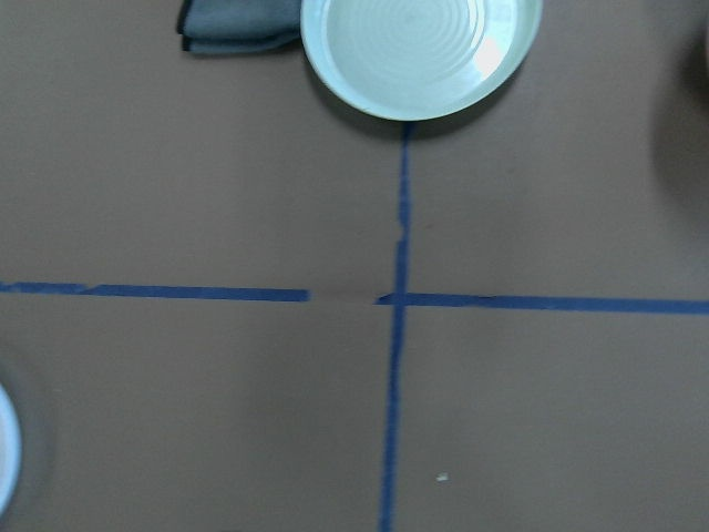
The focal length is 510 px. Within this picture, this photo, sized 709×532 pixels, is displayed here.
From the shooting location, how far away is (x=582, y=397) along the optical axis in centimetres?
38.2

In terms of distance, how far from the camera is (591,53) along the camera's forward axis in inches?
16.08

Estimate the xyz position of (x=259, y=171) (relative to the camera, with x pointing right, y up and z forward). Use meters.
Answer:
(-0.080, 0.078, 0.429)

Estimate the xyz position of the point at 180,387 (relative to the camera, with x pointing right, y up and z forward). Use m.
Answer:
(-0.143, -0.100, 0.417)

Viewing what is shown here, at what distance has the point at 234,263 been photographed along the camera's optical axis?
423 mm

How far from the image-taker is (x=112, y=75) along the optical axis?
0.453m

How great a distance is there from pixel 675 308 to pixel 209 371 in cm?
36.2

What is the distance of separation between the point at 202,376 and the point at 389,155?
23.5 centimetres

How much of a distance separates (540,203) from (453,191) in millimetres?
67

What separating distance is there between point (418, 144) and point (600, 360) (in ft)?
0.715

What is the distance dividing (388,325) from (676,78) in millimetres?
297

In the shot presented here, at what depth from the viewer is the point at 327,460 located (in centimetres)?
39.8

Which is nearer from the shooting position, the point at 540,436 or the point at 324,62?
the point at 540,436

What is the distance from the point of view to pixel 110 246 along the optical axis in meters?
0.436

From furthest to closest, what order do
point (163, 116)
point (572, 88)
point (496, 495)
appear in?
point (163, 116) > point (572, 88) > point (496, 495)

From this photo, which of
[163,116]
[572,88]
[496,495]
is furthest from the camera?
[163,116]

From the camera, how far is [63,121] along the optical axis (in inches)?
17.86

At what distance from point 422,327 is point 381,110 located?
17.7cm

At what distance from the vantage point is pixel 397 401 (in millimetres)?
396

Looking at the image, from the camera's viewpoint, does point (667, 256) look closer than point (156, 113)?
Yes

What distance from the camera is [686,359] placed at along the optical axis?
37.7 cm

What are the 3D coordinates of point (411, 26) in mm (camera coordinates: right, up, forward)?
(46, 198, 426)

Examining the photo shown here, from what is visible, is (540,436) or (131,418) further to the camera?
(131,418)
